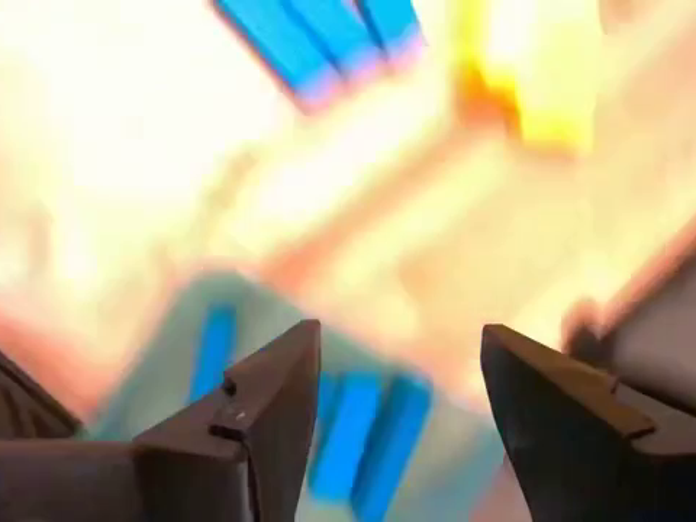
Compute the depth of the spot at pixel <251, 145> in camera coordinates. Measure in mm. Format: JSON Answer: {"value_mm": 250}
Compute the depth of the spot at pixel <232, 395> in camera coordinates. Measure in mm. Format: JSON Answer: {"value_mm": 70}
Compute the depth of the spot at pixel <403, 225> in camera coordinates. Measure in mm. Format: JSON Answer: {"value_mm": 279}
